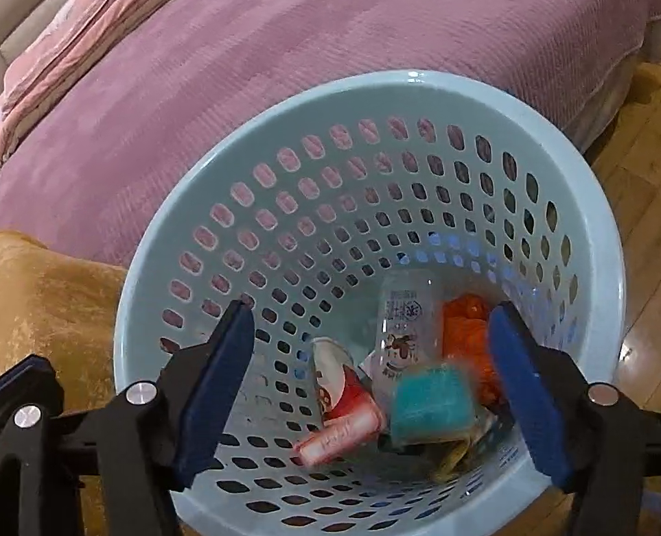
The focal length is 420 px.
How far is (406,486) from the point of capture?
26.5cm

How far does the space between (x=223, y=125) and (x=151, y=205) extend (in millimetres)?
161

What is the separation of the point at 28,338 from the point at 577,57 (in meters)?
0.749

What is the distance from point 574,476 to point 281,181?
0.264 m

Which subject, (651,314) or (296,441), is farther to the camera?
(651,314)

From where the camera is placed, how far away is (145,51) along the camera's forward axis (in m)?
1.010

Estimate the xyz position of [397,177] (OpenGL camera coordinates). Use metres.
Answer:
(0.048, 0.065, -0.300)

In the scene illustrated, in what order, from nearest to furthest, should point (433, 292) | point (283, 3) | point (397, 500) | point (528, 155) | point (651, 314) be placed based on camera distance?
point (528, 155) < point (397, 500) < point (433, 292) < point (651, 314) < point (283, 3)

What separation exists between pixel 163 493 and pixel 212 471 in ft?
0.489

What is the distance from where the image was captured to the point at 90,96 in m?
1.037

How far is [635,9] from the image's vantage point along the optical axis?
0.539 m

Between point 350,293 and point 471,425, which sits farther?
point 350,293

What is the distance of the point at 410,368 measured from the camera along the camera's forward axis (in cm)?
33.3

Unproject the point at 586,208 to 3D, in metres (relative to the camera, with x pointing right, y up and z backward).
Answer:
(0.104, 0.022, -0.148)

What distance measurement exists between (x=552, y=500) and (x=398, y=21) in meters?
0.892

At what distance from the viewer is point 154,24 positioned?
1135 millimetres

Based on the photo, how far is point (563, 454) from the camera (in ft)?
0.219

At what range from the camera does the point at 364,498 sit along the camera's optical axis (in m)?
0.226

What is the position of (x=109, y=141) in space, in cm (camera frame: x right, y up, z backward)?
(-47.3, 24.7, -77.7)

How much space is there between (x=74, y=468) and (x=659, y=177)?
1.073m

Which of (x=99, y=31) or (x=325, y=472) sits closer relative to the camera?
(x=325, y=472)

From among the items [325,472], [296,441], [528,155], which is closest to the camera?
[528,155]

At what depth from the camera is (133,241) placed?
0.561 meters
